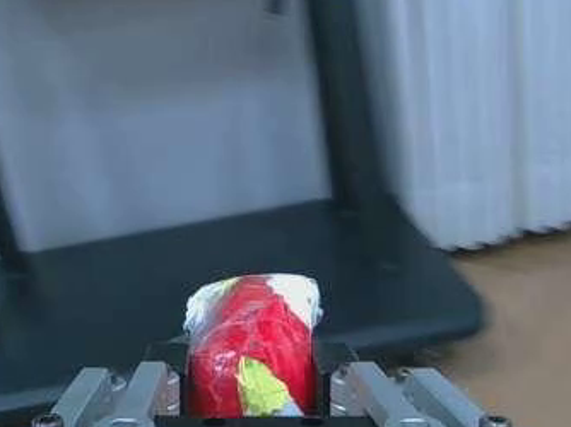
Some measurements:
| viewer distance to pixel (33, 74) | 103cm |
| pixel (23, 373) z-depth | 76cm |
| nearer of pixel (122, 17) and pixel (477, 385) | pixel (477, 385) |
| direct distance pixel (23, 373)–pixel (84, 228) | 41cm |
| pixel (149, 82) depth from viewpoint | 106cm |
| camera-to-pixel (84, 228) distance | 113cm |
| lens-to-pixel (117, 238) distance | 110cm |
